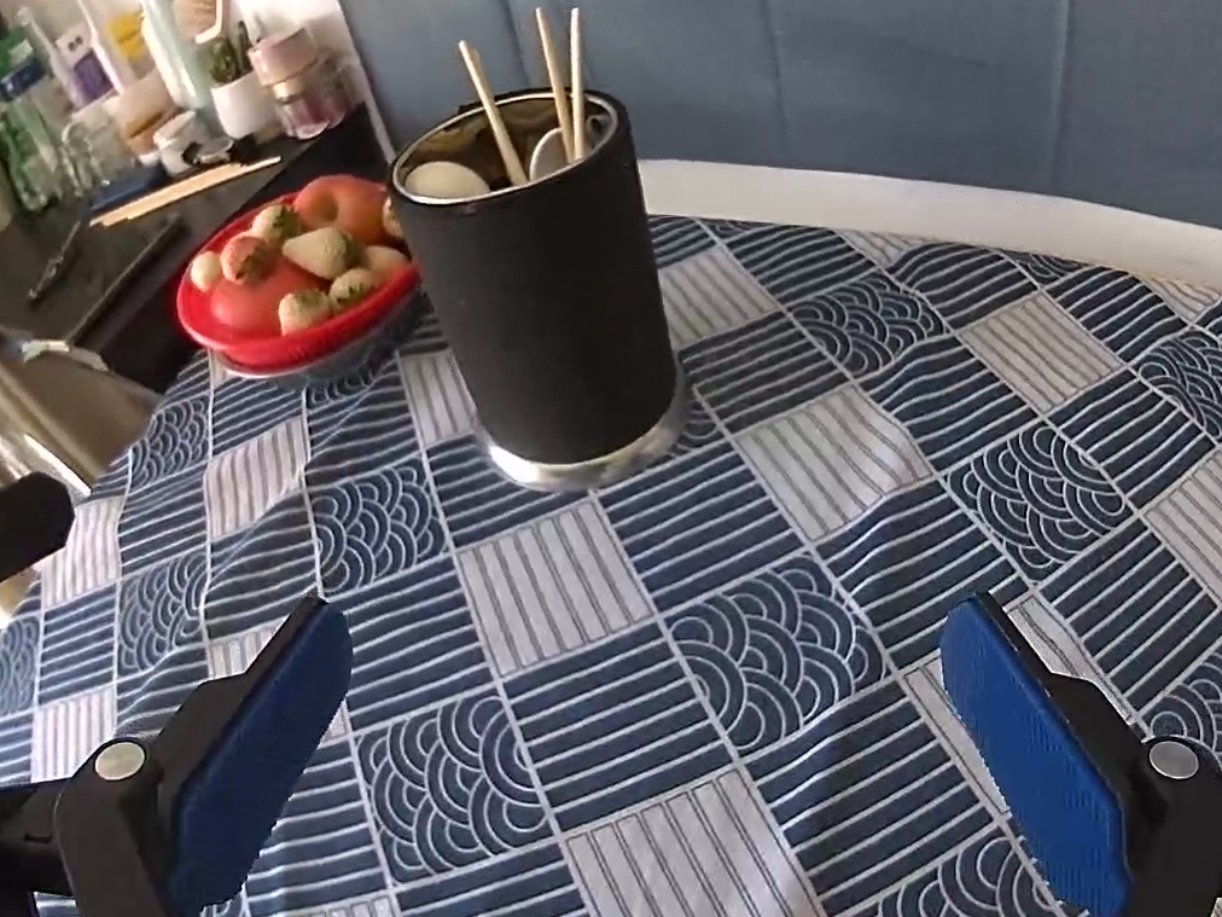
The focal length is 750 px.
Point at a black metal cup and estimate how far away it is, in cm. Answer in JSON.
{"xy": [541, 277], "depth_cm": 28.6}
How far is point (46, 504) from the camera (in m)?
0.126
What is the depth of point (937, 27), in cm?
40.4
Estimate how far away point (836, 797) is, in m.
0.238
